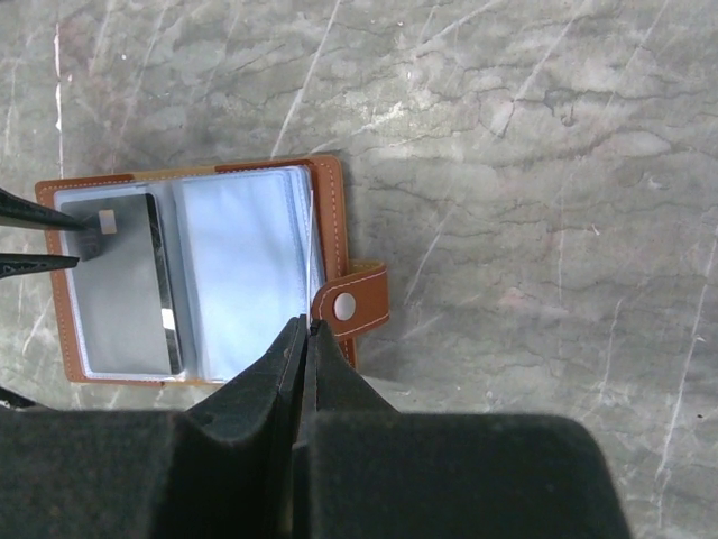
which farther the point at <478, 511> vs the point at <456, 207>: The point at <456, 207>
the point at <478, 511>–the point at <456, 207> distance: 16 centimeters
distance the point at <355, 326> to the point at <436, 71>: 10 centimeters
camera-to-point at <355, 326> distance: 18 centimeters
